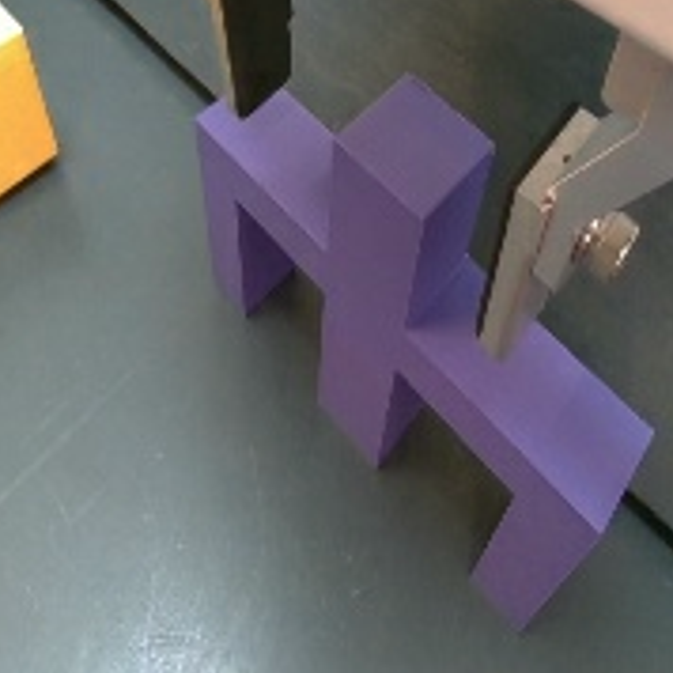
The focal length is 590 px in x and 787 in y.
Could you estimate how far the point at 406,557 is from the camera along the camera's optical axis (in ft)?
0.676

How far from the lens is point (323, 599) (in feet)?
0.649

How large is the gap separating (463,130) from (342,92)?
4.64 inches

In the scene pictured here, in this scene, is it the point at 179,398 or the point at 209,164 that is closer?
the point at 209,164

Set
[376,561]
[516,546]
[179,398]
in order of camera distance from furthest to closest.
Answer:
[179,398] → [376,561] → [516,546]

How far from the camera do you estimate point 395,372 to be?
17.9cm

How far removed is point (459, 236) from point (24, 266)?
0.618 feet

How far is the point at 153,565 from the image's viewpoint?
0.199 meters

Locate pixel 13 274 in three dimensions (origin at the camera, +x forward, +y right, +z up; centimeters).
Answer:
(24.8, -13.7, 2.0)

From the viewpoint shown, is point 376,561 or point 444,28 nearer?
point 376,561

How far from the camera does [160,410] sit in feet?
0.737

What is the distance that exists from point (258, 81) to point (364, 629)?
0.133m

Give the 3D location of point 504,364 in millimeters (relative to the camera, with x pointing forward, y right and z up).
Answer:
(163, 46, -6)

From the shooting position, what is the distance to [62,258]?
0.830 ft

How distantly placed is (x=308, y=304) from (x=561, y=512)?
130 mm

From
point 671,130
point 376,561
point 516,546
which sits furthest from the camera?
point 376,561

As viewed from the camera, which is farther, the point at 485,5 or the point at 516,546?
the point at 485,5

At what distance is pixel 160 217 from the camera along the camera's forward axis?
268 mm

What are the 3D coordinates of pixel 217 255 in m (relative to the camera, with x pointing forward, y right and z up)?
(0.238, -0.048, 0.025)

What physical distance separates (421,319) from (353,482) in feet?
0.224

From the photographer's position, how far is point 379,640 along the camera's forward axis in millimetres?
194

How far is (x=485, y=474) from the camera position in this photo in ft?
0.729

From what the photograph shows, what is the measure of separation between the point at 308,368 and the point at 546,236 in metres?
0.137
